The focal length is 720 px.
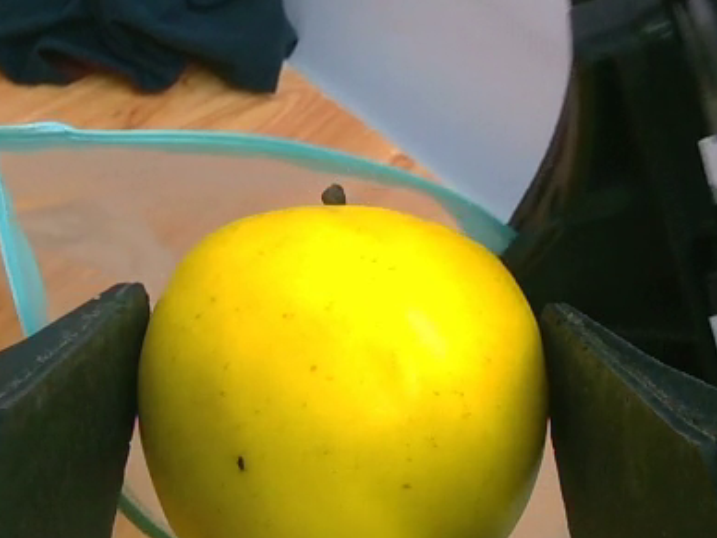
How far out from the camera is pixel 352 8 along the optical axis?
0.671m

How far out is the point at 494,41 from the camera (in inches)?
24.56

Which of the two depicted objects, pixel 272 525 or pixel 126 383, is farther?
pixel 126 383

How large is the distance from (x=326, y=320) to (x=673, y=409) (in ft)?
0.164

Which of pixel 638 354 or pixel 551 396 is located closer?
pixel 638 354

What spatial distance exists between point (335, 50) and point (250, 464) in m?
0.646

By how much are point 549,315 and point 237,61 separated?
0.482 metres

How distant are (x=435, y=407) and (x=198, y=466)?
38mm

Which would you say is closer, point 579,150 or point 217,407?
point 217,407

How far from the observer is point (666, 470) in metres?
0.092

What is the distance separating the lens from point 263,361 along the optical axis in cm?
11.2

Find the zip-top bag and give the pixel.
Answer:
[98,228]

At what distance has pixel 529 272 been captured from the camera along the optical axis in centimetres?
17.5

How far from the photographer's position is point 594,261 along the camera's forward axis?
0.548 ft

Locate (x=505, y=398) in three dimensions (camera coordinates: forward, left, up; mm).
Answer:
(117, -23, -21)

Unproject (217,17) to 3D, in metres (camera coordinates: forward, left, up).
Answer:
(0.567, 0.114, 0.202)

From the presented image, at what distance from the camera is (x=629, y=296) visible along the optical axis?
172 mm

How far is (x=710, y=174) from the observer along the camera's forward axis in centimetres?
13.7
